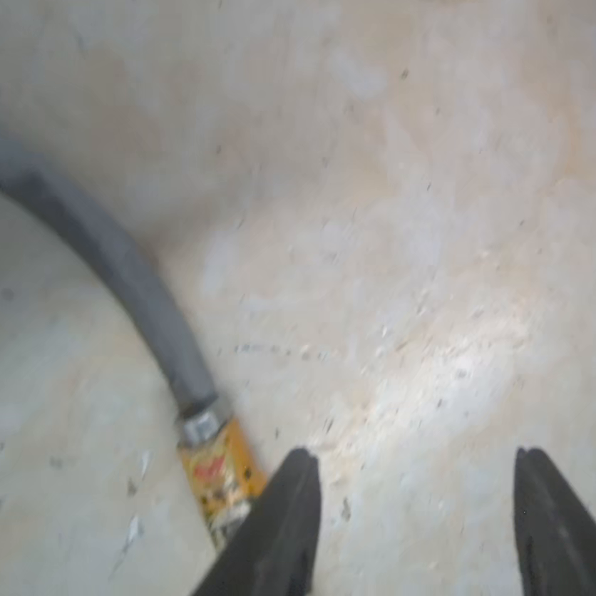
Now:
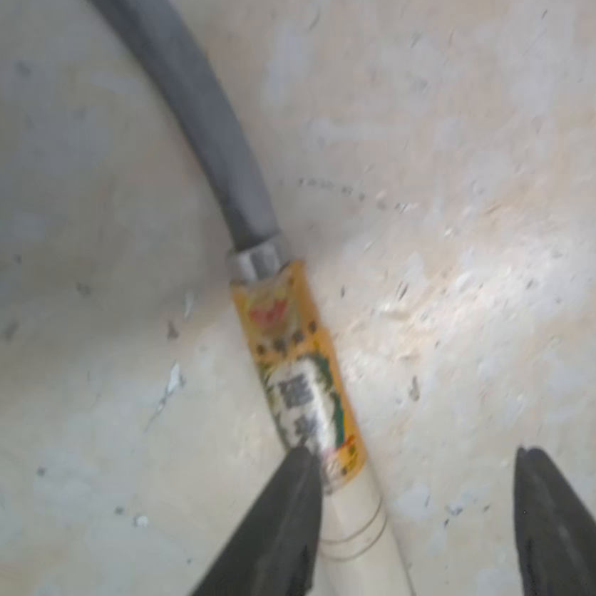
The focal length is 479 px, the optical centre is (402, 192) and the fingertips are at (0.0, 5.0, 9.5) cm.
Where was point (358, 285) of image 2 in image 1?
[290, 425]
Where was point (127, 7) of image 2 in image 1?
[90, 239]
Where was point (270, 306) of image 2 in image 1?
[210, 463]
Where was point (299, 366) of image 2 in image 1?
[236, 510]
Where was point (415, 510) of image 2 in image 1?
out of view
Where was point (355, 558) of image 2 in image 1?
out of view
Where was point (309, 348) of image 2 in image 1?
[246, 492]
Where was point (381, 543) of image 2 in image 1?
out of view
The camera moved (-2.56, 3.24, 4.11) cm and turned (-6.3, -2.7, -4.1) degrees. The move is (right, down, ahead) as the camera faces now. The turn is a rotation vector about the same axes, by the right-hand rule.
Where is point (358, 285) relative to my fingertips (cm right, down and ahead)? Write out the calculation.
Same point in image 1: (290, 425)
Lens distortion: small, but non-square pixels can throw off triangulation
Depth by eye ≈ 15.0 cm
Right of the camera ≈ -1.4 cm
Down from the camera ≈ 2.7 cm
From the fingertips = (right, down, depth) − fingertips = (-1.4, 2.7, 15.0) − (0.0, 5.0, 9.5) = (-1.4, -2.3, 5.5) cm
Would closing now pinch that exact spot? no
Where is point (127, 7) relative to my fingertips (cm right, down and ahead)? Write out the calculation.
Same point in image 1: (90, 239)
Lens distortion: small, but non-square pixels can throw off triangulation
Depth by eye ≈ 12.0 cm
Right of the camera ≈ -6.9 cm
Down from the camera ≈ -4.4 cm
From the fingertips = (right, down, depth) − fingertips = (-6.9, -4.4, 12.0) − (0.0, 5.0, 9.5) = (-6.9, -9.4, 2.5) cm
Would closing now pinch that exact spot? no
